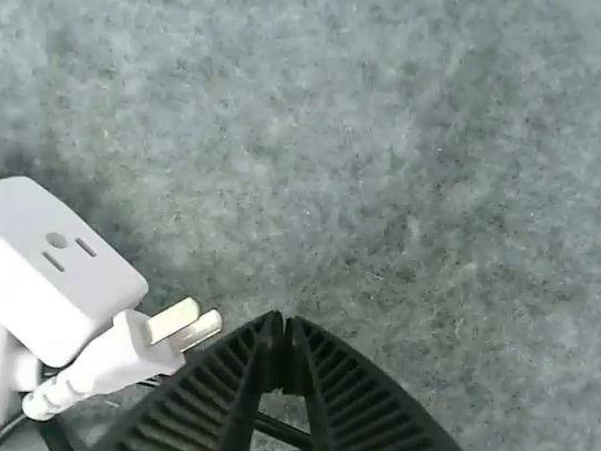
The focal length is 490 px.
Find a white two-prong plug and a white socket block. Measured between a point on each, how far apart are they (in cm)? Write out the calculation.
White two-prong plug: at (140, 341), depth ~ 12.0 cm
White socket block: at (41, 267), depth ~ 12.4 cm
Gap across the image ~ 3.2 cm
Depth gap = 12.4 - 12.0 = 0.4 cm
Distance = sqrt(gap across the image**2 + depth gap**2) = sqrt(3.2**2 + 0.4**2) = 3.2 cm
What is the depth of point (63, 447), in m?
0.147
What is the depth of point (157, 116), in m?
0.154
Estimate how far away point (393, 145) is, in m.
0.157
